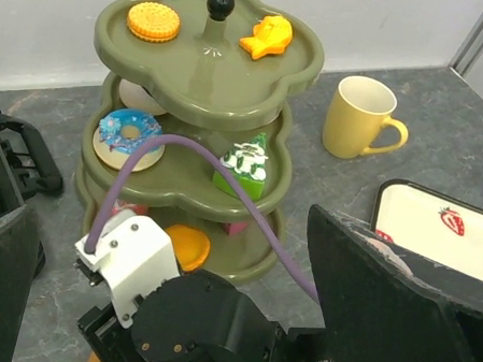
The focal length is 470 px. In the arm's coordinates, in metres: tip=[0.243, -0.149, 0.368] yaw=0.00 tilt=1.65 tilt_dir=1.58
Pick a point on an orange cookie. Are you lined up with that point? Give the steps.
Orange cookie: pixel (152, 19)
Spot straight below the gripper: below the picture
Error right in the picture ≈ -0.006 m
Error up in the picture ≈ 0.287 m
Picture right, in the arm's axes = (cos(yaw), sin(yaw)) = (cos(0.00), sin(0.00)) = (1.000, 0.000)
Picture up, in the arm's axes = (-sin(yaw), cos(yaw)) = (0.000, 1.000)
Move = error right × picture right + error up × picture up = -0.006 × (1.000, 0.000) + 0.287 × (0.000, 1.000) = (-0.006, 0.287) m
New position = tip + move = (0.243, -0.149) + (-0.006, 0.287) = (0.237, 0.138) m
Length of the move = √((-0.006)² + 0.287²) = 0.287 m
Lined up (within 0.02 m)? 0.287 ≥ 0.02, so no
